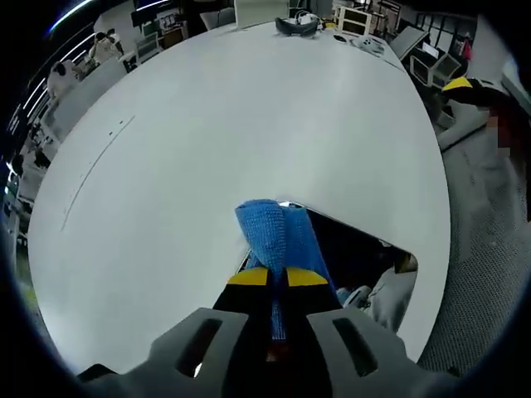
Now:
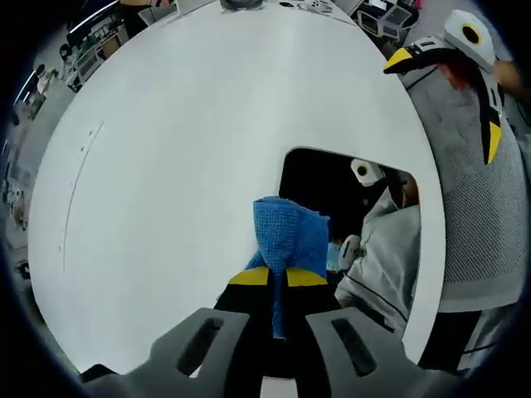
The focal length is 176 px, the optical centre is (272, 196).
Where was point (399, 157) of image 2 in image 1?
[408, 232]
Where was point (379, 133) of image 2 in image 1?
[393, 200]
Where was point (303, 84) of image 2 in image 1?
[324, 129]
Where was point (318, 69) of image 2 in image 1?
[347, 113]
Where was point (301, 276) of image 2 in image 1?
on the gripper
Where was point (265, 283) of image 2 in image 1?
on the gripper
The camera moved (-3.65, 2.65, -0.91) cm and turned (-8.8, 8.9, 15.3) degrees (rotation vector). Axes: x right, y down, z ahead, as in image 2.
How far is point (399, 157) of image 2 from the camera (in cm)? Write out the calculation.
Match in image 1: (408, 232)
Lens distortion: too large to triangulate
Estimated depth ≈ 17.5 cm
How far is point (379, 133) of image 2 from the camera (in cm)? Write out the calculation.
Match in image 1: (393, 200)
Lens distortion: too large to triangulate
Estimated depth ≈ 18.5 cm
